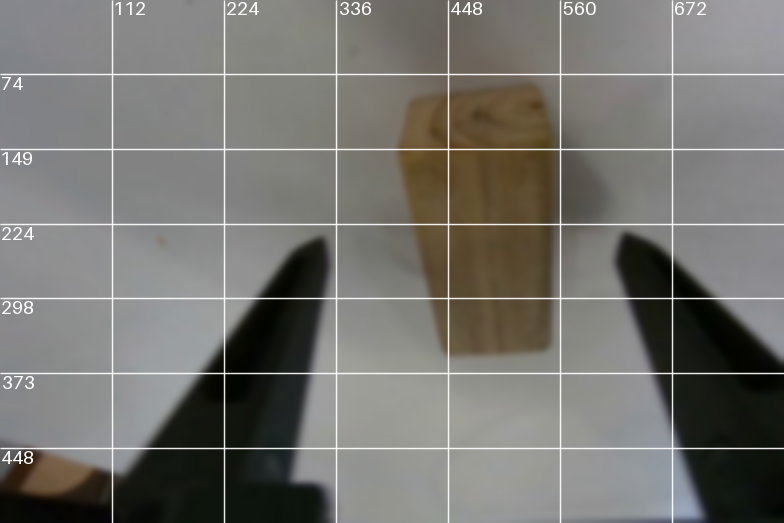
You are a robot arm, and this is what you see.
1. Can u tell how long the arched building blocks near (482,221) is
Approximately 6.5 cm.
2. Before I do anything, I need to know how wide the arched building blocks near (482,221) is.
Roughly 2.9 cm.
